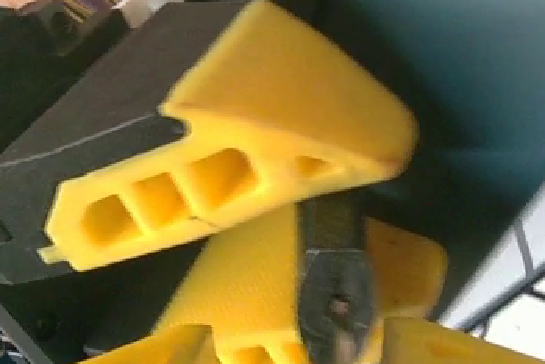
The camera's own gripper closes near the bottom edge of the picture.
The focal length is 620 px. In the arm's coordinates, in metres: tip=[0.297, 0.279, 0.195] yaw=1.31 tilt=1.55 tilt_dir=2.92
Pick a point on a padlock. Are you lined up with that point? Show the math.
Padlock: at (333, 277)
Spot straight below the gripper: below the picture
Offset right in the picture ≈ 0.009 m
Offset up in the picture ≈ 0.010 m
Picture right, in the arm's axes = (cos(yaw), sin(yaw)) = (cos(1.31), sin(1.31)) = (0.258, 0.966)
Picture up, in the arm's axes = (-sin(yaw), cos(yaw)) = (-0.966, 0.258)
Move = offset right × picture right + offset up × picture up = 0.009 × (0.258, 0.966) + 0.010 × (-0.966, 0.258) = (-0.007, 0.011) m
Goal = tip + move = (0.297, 0.279) + (-0.007, 0.011) = (0.290, 0.290) m
Distance to move = √((-0.007)² + 0.011²) = 0.013 m
Lined up (within 0.02 m)? 0.013 < 0.02, so yes
